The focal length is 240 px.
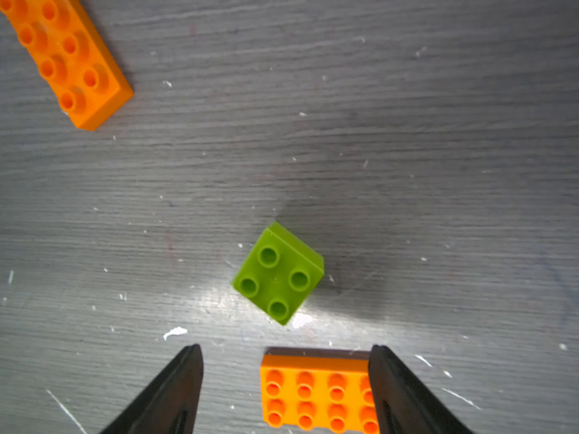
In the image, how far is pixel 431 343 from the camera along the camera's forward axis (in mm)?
119

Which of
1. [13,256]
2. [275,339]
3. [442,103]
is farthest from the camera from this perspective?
[13,256]

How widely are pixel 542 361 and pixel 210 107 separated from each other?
0.194 meters

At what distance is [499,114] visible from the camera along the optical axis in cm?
10.0

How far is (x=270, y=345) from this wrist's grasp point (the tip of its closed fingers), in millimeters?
44

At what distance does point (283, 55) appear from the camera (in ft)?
0.361

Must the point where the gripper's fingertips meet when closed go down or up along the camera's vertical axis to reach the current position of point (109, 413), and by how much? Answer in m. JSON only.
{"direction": "down", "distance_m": 0.070}

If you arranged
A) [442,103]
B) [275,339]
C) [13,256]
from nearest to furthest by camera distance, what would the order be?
[442,103] → [275,339] → [13,256]

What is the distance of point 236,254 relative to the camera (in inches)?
5.07

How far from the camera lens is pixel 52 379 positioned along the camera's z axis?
16.5 cm

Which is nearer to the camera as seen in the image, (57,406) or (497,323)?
(497,323)

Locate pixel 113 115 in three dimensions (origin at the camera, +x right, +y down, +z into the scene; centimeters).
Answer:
(-9.1, -4.9, 12.7)

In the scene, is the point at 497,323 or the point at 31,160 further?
the point at 31,160

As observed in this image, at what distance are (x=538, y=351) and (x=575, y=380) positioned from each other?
0.069 feet

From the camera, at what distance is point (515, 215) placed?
0.104 metres

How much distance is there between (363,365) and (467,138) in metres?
0.112

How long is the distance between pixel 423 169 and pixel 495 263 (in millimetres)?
52

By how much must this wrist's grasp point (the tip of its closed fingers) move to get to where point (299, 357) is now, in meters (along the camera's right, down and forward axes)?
(0.004, 0.020, 0.037)

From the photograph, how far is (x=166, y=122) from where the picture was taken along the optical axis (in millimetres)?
124

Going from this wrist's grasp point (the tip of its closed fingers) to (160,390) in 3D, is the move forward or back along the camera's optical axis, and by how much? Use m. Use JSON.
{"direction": "back", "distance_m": 0.024}

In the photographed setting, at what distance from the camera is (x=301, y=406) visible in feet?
0.417

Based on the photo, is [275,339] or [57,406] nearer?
[275,339]

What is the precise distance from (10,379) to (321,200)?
0.245 meters

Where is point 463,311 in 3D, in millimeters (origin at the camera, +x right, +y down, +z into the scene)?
(83, 42, 114)

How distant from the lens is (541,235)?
4.09 inches

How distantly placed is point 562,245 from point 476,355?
0.196 ft

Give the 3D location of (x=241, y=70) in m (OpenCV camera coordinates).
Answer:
(-0.023, -0.064, 0.114)
